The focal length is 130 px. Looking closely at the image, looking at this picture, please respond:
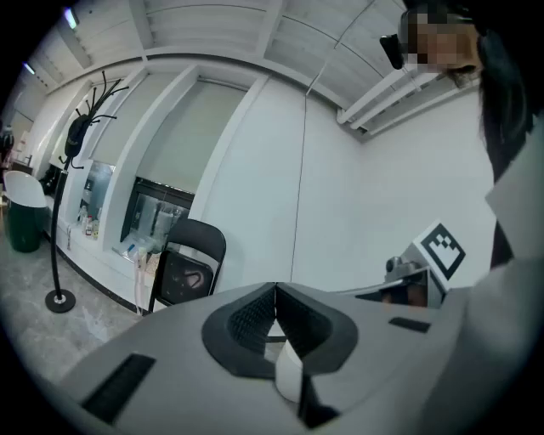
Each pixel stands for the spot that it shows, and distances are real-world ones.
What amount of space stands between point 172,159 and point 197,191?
1.741ft

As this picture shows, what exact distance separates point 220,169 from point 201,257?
70.8 centimetres

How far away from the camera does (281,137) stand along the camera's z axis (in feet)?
3.59

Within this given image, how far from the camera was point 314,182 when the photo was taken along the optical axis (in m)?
1.17

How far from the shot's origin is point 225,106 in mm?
1091

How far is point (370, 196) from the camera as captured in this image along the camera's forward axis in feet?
4.16

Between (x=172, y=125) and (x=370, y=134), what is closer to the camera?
(x=172, y=125)

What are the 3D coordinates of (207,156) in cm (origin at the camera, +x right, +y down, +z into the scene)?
(-62.6, -57.7, 105.2)

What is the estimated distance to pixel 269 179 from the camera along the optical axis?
1.05m

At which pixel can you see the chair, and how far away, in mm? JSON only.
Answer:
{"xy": [189, 263], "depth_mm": 735}

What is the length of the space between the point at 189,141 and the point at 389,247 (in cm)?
221.3

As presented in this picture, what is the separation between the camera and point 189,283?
0.71 m

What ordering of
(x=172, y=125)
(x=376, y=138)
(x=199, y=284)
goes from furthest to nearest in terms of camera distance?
(x=376, y=138) → (x=172, y=125) → (x=199, y=284)

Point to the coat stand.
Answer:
[55,214]

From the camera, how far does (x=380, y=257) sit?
3.453 feet

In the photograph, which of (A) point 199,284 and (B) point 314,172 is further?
(B) point 314,172

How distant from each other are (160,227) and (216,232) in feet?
2.64

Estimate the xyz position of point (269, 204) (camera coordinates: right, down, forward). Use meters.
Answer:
(-0.047, -0.114, 1.042)

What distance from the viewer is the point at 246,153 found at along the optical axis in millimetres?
1002
